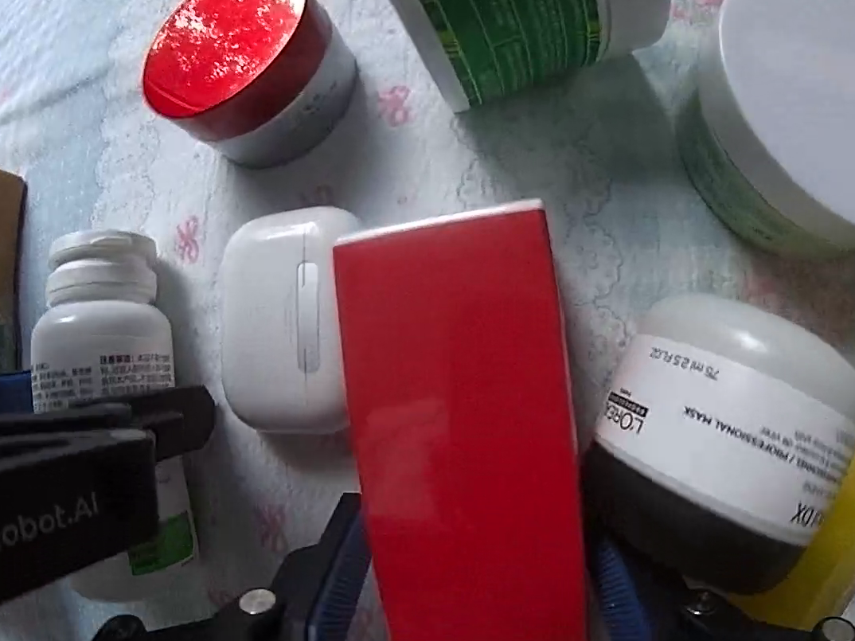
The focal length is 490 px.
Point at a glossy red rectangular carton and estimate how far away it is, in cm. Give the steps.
Location: (466, 461)
Endpoints: (358, 477), (577, 454)
Apparent size = √((577 - 358)² + (477 - 454)²) = 220 px
Real size ≈ 4.4 cm
Depth = focal length · real size / apparent size = 490 · 4.4 / 220 = 9.8 cm
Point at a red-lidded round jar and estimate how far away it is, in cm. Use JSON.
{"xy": [247, 63], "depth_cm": 8.6}
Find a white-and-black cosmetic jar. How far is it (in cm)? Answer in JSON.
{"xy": [721, 445], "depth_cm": 7.4}
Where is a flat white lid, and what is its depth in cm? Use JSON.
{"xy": [817, 119], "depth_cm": 6.7}
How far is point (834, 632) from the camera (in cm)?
6.0
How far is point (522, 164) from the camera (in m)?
0.115
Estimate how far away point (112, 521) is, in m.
0.069
